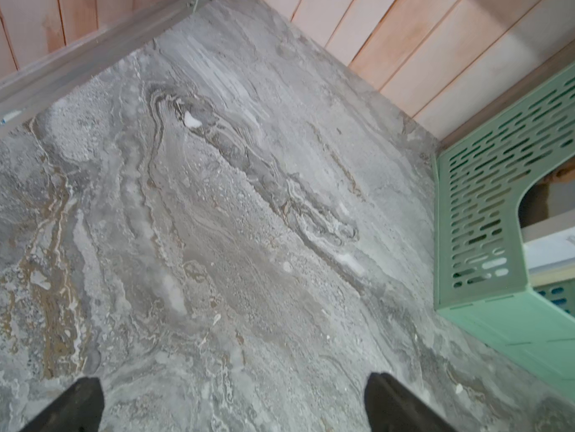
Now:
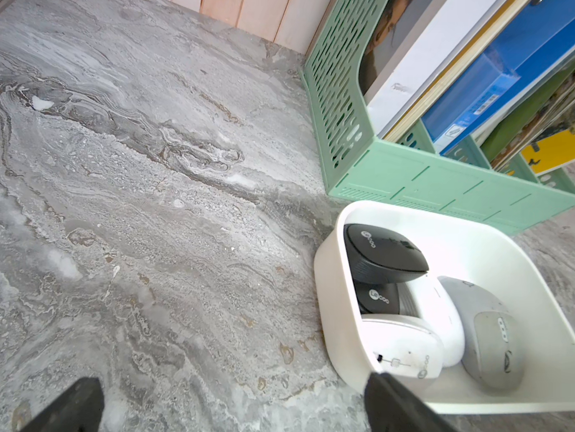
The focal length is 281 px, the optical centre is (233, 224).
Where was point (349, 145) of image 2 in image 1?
[483, 273]
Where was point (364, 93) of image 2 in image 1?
[523, 226]
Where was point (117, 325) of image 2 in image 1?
[205, 379]
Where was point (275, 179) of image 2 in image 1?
[385, 273]
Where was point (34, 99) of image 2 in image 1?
[186, 115]
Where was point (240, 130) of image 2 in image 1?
[361, 206]
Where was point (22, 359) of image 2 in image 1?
[118, 380]
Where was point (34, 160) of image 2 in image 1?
[173, 177]
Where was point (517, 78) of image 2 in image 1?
out of view
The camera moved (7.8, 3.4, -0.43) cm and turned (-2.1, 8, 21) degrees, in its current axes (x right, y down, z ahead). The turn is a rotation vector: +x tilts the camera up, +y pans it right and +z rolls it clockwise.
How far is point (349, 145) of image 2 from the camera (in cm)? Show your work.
Match in image 1: (483, 273)
Lens distortion: small
Without the rotation = (483, 273) rotated by (2.1, -8, -21) degrees = (420, 182)
Disparity in x = 420 − 349 = 71 px
Pixels from centre = 420 − 233 = 187 px
Depth = (focal length × move right − pixels from centre × move ahead) / disparity = (281 × 7.8 − 187 × (-0.43)) / 71 = (2191.8 − (-80.41)) / 71 = 2272.21 / 71 = 32.0 cm
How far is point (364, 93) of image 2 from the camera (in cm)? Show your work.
Match in image 1: (523, 226)
Lens distortion: small, but non-square pixels can throw off triangulation
Depth ≈ 31.9 cm
